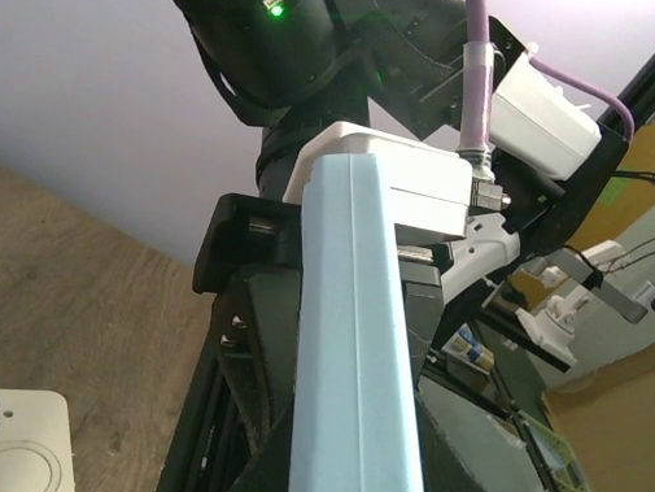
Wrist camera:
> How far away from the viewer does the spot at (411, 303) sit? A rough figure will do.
Around 0.20 m.
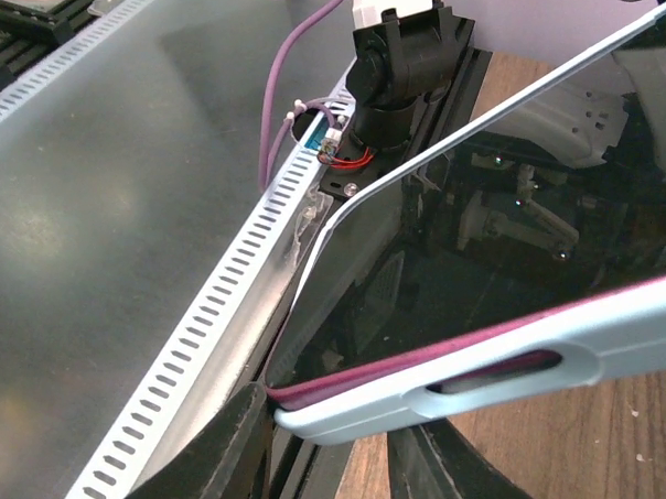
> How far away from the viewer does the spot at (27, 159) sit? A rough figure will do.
Around 0.47 m.
